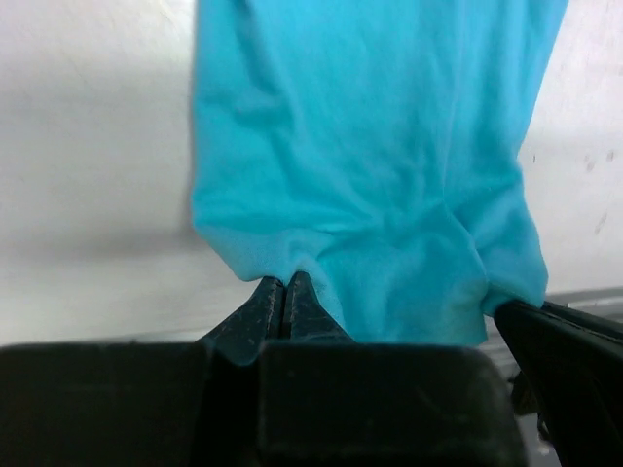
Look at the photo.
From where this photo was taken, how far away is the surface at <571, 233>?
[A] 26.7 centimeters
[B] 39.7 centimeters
A
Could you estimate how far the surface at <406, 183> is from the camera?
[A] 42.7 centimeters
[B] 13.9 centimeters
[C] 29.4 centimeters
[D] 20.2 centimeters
D
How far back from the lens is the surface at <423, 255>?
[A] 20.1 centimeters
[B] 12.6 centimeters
A
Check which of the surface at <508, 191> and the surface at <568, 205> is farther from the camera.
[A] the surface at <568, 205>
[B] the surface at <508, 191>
A
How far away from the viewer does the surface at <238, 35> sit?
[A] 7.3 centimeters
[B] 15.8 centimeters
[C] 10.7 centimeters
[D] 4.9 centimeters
B
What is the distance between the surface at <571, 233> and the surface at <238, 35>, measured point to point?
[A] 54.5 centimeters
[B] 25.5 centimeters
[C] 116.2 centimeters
B
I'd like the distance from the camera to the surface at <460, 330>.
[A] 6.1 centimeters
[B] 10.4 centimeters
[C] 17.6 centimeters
C
